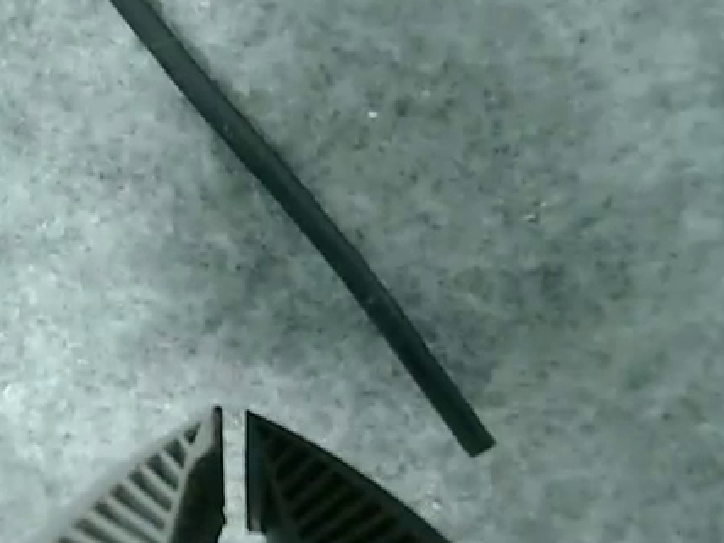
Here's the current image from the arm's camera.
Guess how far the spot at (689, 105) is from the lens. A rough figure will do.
around 13 cm

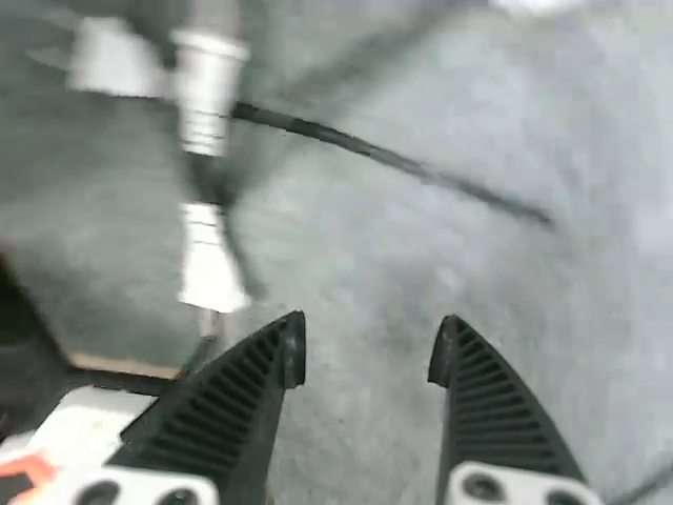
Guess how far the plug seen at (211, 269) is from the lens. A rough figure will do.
around 20 cm

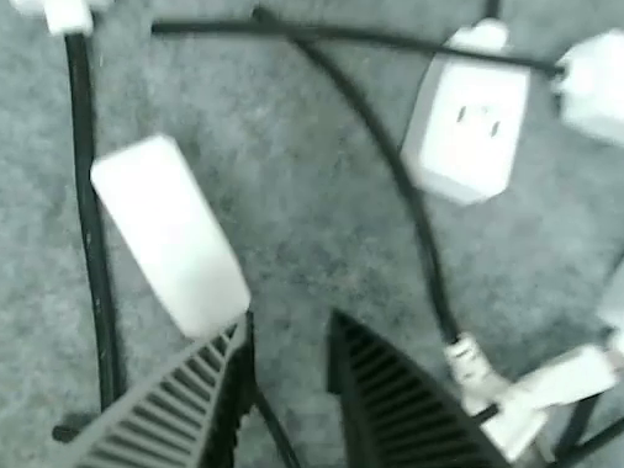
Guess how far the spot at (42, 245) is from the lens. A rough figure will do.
around 15 cm

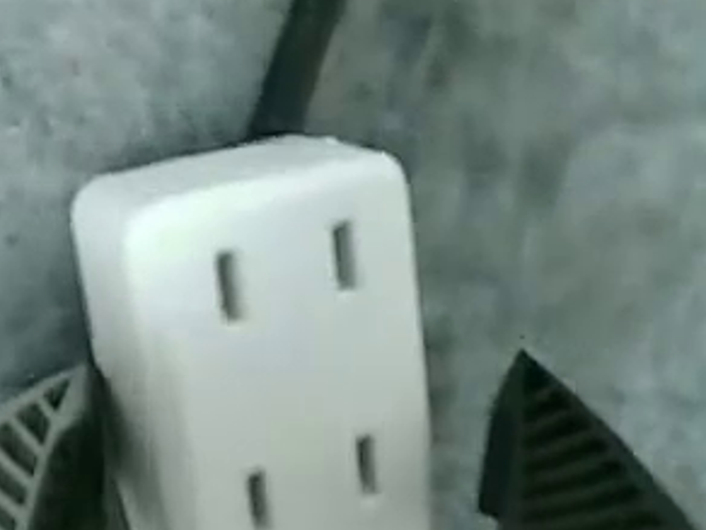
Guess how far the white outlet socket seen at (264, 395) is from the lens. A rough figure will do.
around 12 cm

